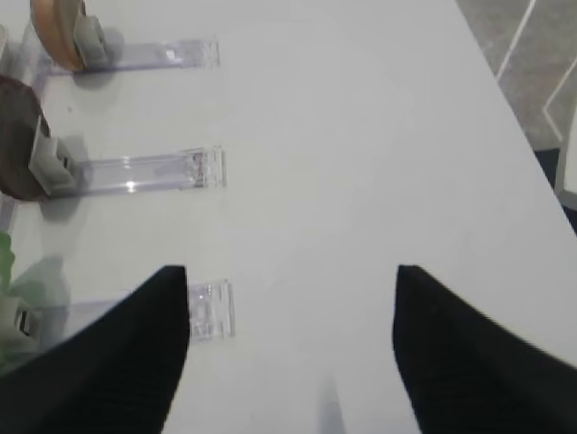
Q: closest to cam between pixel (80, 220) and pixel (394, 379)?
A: pixel (394, 379)
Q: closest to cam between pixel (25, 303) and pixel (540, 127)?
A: pixel (25, 303)
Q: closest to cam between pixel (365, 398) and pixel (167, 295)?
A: pixel (167, 295)
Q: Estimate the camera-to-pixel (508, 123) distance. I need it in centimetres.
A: around 43.3 cm
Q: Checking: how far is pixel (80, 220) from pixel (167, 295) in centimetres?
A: around 30.1 cm
